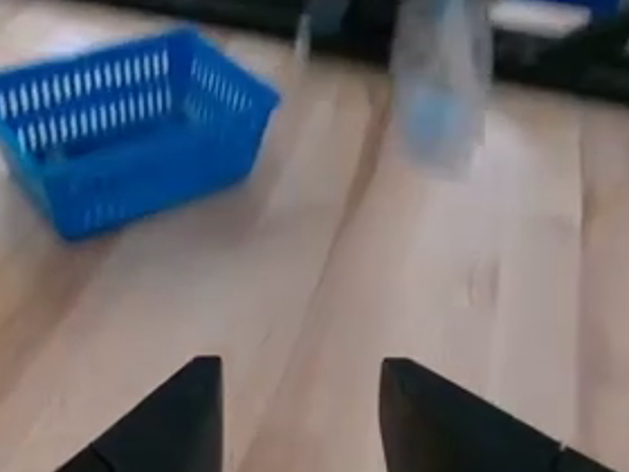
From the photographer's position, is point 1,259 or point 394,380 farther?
point 1,259

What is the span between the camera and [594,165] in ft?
1.713

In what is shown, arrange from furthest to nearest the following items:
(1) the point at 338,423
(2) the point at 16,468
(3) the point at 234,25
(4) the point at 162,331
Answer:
(3) the point at 234,25 → (4) the point at 162,331 → (1) the point at 338,423 → (2) the point at 16,468

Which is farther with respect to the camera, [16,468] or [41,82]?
[41,82]

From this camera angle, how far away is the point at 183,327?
1.171 feet

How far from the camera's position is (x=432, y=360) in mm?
361

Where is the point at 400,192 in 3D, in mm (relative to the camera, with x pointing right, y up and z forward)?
(53, 27, 469)

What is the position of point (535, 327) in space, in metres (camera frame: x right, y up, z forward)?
(0.113, -0.048, 0.389)

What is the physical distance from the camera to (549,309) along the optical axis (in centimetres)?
40.0

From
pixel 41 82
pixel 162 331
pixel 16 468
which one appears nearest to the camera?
pixel 16 468

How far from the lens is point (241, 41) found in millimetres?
614

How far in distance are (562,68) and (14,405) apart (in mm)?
482

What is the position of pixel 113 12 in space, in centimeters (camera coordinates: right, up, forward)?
(-17.9, 19.8, 63.6)

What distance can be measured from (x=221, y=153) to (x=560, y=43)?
318 millimetres

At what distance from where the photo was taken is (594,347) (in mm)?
382

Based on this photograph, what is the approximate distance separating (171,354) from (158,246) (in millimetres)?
81

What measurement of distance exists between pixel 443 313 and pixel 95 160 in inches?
7.77

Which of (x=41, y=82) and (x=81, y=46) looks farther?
(x=81, y=46)

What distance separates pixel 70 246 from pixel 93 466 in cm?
34.4

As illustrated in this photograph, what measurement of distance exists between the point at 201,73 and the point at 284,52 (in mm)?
141

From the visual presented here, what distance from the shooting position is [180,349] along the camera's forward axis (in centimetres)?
34.5

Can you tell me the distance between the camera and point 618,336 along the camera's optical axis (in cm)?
39.1

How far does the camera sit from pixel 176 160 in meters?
0.406
